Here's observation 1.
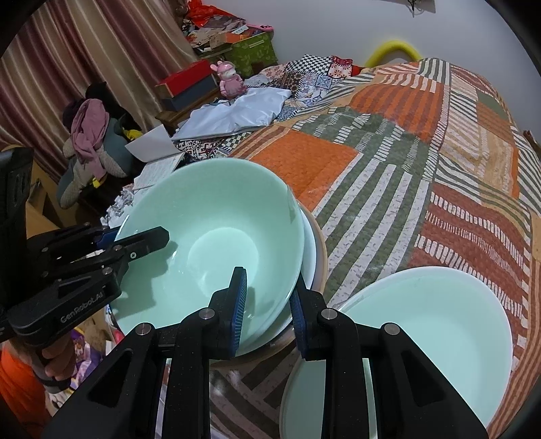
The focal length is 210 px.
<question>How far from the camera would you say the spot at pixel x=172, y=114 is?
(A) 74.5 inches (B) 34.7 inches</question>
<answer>B</answer>
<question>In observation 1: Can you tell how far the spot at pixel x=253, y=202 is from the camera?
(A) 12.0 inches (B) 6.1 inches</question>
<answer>B</answer>
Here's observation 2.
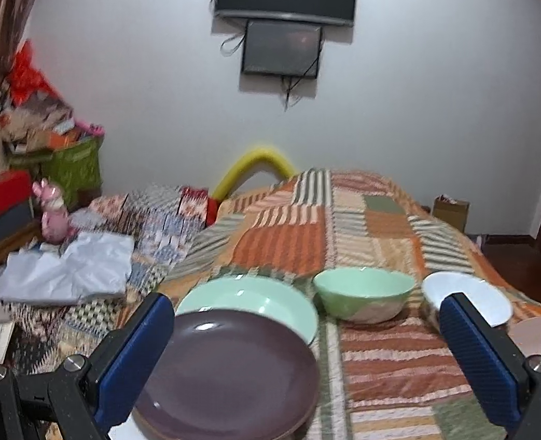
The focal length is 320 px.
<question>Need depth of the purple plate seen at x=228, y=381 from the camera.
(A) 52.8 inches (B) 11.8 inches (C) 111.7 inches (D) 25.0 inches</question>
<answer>B</answer>
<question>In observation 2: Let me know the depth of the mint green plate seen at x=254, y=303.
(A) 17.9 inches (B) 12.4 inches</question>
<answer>A</answer>
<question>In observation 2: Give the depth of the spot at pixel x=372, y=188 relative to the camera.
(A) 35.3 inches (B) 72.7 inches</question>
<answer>A</answer>
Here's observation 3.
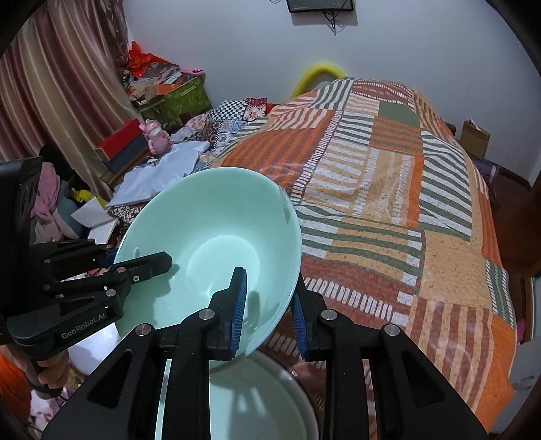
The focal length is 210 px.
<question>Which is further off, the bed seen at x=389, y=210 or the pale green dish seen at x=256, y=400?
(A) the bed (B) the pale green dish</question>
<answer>A</answer>
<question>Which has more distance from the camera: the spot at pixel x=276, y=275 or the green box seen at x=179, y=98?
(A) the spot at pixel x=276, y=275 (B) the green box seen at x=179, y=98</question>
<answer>B</answer>
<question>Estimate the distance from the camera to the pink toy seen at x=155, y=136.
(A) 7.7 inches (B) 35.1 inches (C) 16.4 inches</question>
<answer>B</answer>
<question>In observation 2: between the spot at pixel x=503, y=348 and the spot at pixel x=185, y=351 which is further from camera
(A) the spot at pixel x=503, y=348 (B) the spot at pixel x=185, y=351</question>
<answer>B</answer>
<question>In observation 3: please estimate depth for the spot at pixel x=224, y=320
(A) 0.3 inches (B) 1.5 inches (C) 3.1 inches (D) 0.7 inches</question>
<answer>C</answer>
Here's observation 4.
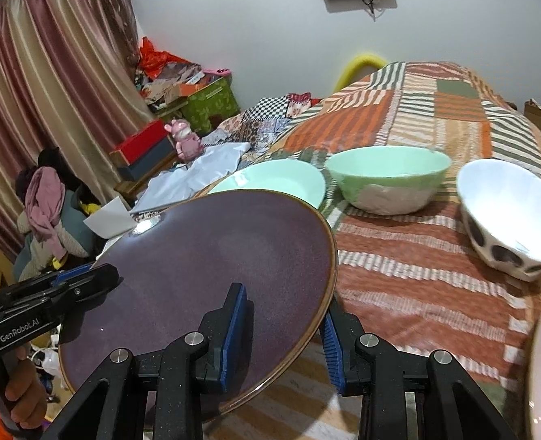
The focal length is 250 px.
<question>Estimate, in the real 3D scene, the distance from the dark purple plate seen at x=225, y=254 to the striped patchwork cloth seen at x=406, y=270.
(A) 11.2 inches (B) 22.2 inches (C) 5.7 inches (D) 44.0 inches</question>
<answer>C</answer>
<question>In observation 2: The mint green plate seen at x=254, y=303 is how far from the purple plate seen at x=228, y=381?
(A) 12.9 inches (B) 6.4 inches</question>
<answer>B</answer>
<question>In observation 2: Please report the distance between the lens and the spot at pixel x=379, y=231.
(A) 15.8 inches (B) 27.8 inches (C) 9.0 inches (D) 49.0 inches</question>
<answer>B</answer>
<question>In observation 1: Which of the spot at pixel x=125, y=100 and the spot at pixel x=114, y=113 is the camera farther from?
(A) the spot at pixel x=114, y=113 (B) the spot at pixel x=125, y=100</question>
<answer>B</answer>
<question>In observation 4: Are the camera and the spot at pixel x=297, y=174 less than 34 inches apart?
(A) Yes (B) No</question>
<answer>A</answer>
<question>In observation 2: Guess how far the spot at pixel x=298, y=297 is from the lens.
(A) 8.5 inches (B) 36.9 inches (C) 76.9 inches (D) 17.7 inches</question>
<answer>D</answer>
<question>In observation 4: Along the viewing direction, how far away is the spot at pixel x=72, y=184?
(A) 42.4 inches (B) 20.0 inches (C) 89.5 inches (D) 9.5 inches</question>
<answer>A</answer>
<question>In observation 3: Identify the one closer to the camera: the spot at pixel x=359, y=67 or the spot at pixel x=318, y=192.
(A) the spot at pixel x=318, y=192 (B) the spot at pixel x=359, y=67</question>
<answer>A</answer>
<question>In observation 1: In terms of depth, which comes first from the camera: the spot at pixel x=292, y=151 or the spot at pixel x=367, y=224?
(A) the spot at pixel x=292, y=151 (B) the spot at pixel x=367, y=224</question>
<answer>B</answer>
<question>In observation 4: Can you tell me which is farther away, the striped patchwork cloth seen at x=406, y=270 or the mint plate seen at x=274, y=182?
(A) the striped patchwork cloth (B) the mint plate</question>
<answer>B</answer>
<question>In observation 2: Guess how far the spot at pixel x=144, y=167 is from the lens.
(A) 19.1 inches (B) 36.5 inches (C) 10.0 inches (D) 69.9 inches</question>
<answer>D</answer>
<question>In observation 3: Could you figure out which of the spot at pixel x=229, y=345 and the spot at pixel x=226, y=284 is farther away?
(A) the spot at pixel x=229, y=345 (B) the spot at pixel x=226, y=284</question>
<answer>B</answer>
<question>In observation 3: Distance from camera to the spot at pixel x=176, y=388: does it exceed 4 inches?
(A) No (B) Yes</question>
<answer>A</answer>
